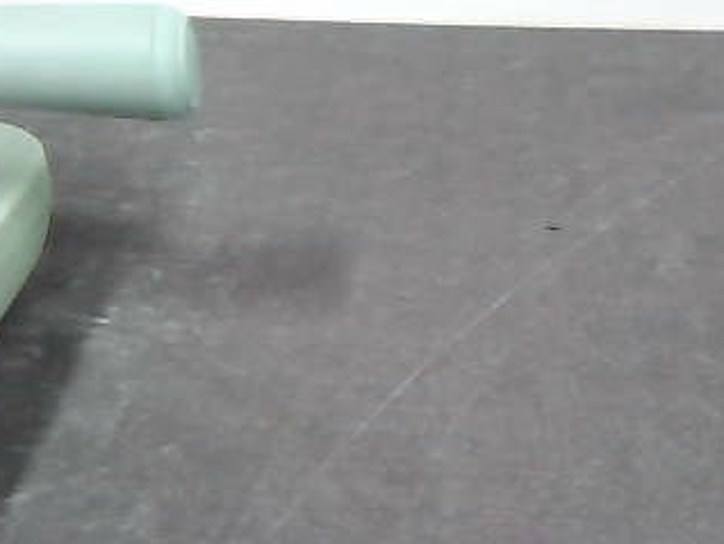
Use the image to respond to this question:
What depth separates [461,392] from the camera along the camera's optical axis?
0.347 m

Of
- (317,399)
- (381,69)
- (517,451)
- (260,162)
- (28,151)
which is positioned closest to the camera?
(517,451)

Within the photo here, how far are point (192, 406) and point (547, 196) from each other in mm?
214

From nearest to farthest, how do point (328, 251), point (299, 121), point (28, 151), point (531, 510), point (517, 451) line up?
point (531, 510), point (517, 451), point (28, 151), point (328, 251), point (299, 121)

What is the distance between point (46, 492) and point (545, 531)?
146mm

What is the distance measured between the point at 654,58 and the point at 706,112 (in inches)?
3.72

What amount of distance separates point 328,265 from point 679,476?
0.173 m

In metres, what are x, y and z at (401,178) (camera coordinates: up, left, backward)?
(0.044, -0.019, -0.495)

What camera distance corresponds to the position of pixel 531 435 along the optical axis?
32.6 centimetres

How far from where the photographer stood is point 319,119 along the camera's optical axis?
56.0 cm

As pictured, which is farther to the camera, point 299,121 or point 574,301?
point 299,121

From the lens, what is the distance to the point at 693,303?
39.6cm

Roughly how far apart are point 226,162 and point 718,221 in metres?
0.233

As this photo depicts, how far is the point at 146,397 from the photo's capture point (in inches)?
13.57

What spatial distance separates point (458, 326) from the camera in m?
0.383

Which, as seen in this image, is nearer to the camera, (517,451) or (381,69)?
(517,451)

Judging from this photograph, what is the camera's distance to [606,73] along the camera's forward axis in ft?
2.059

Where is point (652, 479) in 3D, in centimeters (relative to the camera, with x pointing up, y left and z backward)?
(-6.4, -8.9, -30.8)

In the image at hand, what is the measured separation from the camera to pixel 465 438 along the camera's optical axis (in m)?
0.325

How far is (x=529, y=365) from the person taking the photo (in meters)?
0.361

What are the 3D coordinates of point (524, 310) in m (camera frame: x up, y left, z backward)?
(-0.015, -0.063, -0.393)
